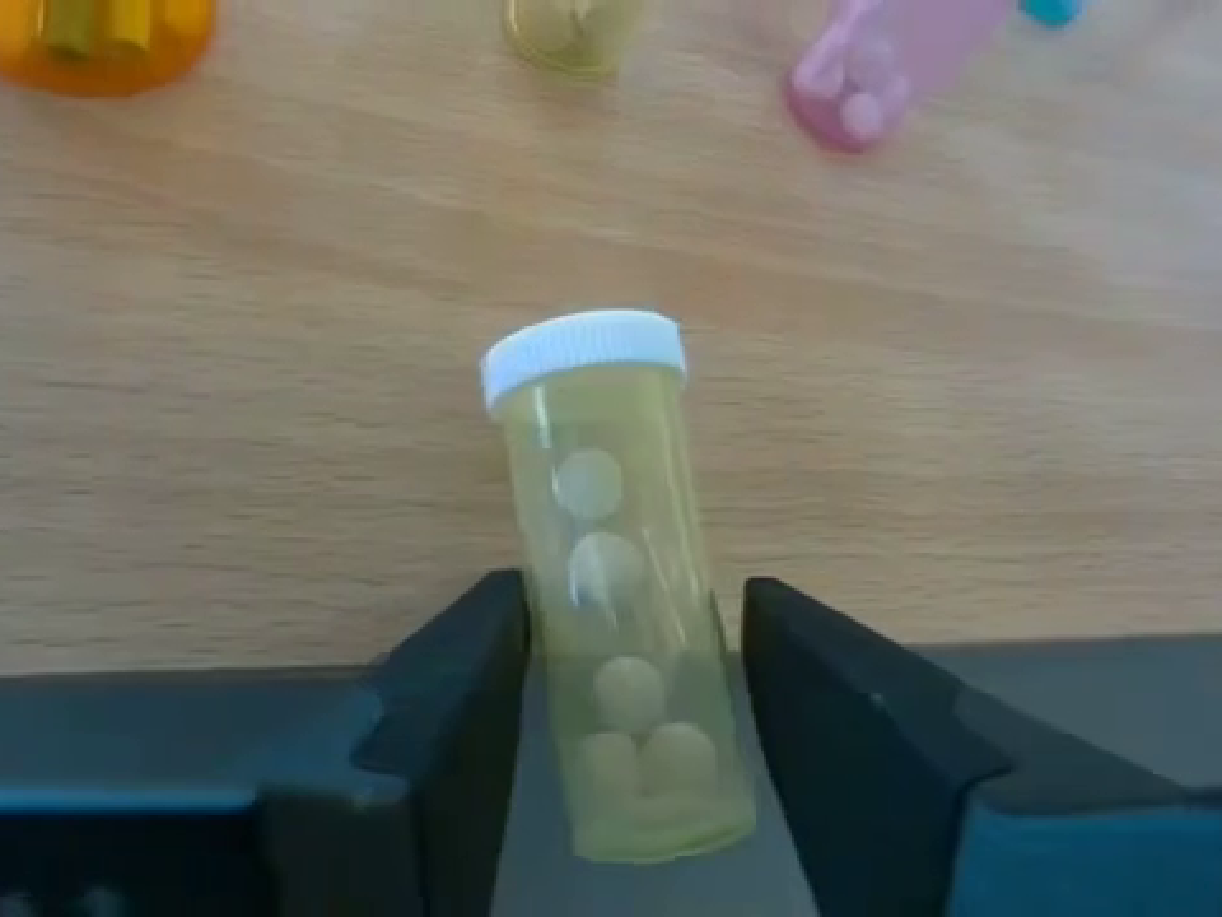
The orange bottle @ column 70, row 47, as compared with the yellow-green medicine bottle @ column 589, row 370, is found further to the left in the image.
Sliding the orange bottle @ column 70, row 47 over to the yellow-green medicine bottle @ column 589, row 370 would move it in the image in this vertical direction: down.
